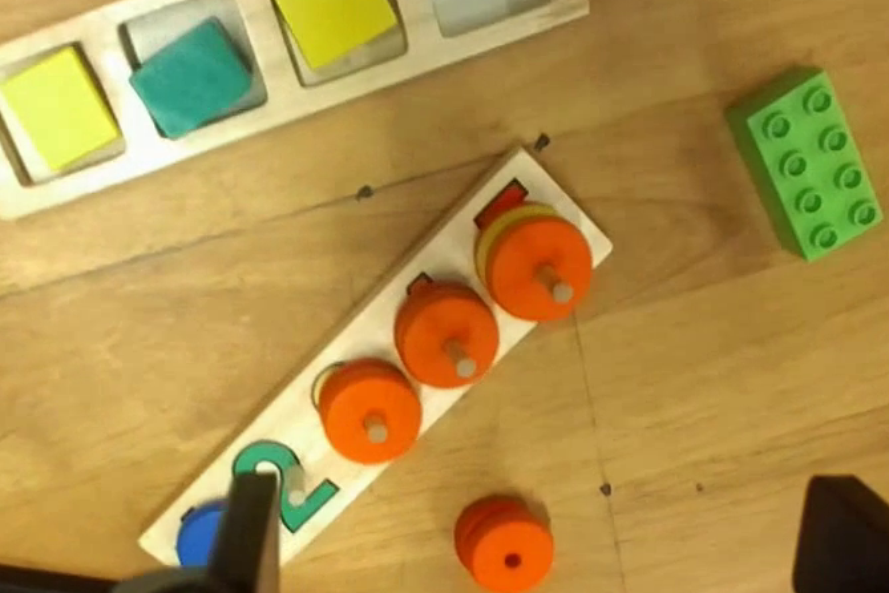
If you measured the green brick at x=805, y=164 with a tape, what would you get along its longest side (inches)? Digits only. 2.6
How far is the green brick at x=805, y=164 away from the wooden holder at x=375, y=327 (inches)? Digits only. 6.5
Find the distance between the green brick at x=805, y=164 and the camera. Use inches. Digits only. 13.8
